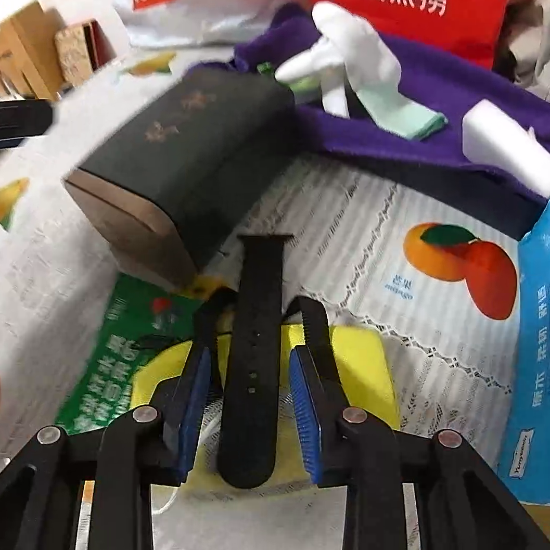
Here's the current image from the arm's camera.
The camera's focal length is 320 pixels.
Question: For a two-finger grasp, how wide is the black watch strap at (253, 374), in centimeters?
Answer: roughly 2.1 cm

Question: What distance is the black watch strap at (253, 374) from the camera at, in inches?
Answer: roughly 4.8 in

